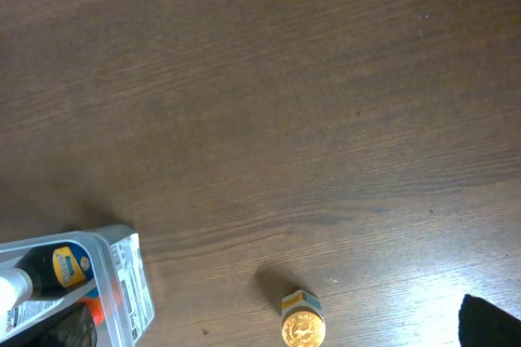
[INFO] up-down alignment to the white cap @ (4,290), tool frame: 10.0 centimetres down
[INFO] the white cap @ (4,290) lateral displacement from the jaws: 19.1 centimetres to the left
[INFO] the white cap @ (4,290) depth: 25.6 centimetres
